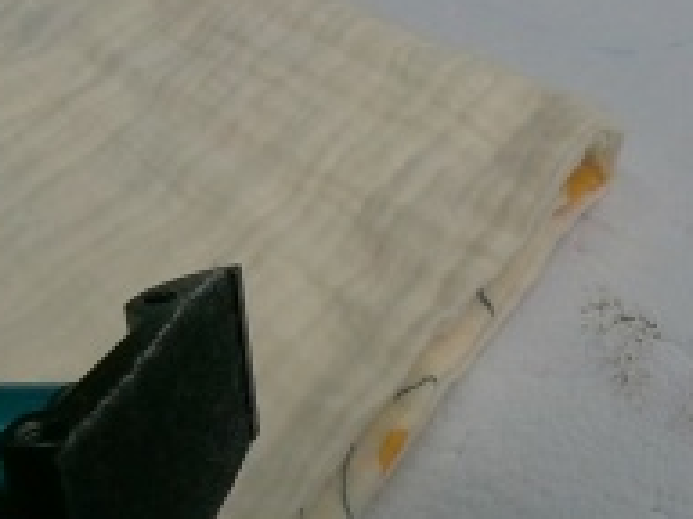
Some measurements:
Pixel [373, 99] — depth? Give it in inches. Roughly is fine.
8 inches.
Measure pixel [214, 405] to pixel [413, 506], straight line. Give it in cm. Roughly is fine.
6 centimeters.
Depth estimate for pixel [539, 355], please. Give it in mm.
159 millimeters.
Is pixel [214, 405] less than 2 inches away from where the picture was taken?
No.
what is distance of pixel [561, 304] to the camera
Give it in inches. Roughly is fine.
7 inches.
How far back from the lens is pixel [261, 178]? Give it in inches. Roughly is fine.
8 inches.
